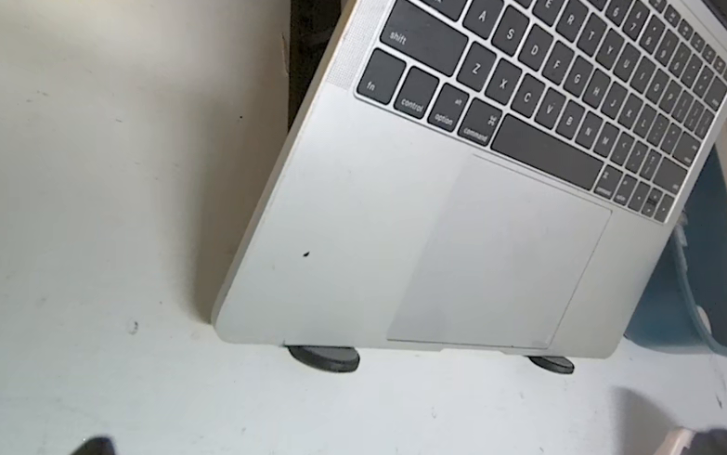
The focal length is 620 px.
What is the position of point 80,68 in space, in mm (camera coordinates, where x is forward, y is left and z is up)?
(223, 99, 54)

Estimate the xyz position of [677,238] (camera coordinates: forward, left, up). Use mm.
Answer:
(440, -226, -6)

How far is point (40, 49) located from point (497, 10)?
16.3 centimetres

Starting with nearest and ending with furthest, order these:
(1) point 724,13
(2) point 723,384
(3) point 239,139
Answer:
(3) point 239,139
(1) point 724,13
(2) point 723,384

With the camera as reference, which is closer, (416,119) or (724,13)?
(416,119)

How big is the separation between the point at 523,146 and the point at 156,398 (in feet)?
0.564

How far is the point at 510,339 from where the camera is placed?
340 millimetres

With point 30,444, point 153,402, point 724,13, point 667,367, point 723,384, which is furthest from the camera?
point 723,384

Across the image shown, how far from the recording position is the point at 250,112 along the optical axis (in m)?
0.271

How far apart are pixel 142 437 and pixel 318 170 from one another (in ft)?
0.313

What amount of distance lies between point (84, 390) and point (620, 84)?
0.856ft

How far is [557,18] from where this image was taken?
0.830ft

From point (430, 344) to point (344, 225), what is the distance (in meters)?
0.090

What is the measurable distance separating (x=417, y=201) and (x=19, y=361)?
5.49 inches

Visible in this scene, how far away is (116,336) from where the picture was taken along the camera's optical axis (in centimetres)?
21.7

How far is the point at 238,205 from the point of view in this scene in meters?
0.259

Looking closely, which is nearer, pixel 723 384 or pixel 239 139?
pixel 239 139

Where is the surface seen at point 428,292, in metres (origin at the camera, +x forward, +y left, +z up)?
(0.282, -0.030, -0.025)

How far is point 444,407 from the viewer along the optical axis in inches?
12.63

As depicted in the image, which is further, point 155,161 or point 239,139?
point 239,139

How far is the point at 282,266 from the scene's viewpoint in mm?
229

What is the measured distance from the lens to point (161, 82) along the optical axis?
244mm

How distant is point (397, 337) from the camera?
284 mm
